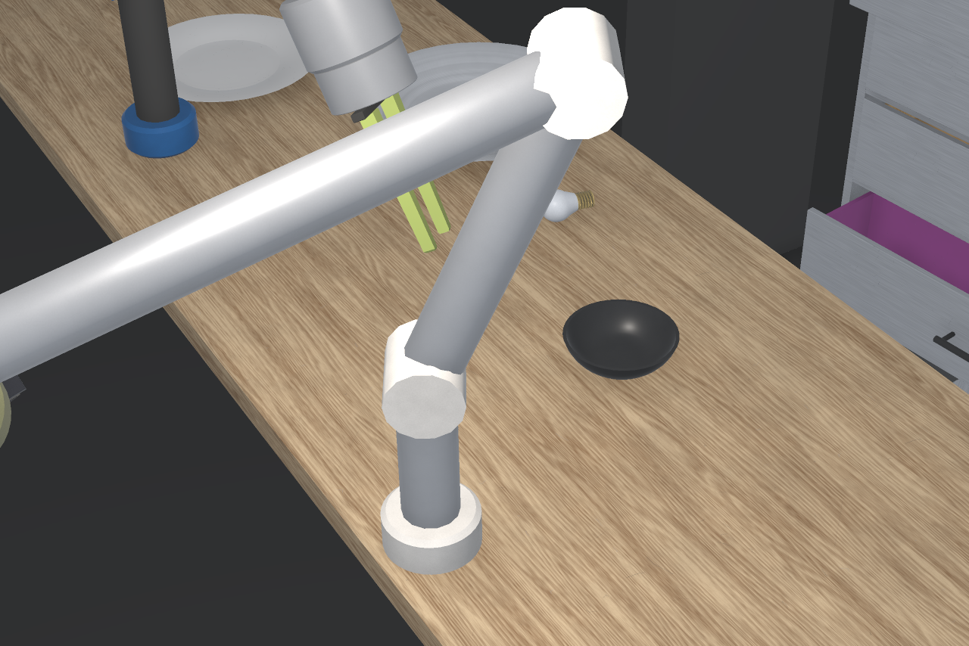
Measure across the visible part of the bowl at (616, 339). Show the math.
Physical size ≈ 9.6 cm
Edge pixels: (563, 339), (679, 339)
Size in the image = 679 - 563 = 116 px
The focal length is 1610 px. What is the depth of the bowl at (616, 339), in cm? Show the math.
Depth = focal length * physical size / size in the image = 1610 * 9.6 / 116 = 133.2 cm
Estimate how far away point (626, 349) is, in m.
1.36
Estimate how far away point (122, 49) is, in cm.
181.9
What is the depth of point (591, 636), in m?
1.12
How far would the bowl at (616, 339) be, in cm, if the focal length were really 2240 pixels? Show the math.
Depth = focal length * physical size / size in the image = 2240 * 9.6 / 116 = 185.4 cm
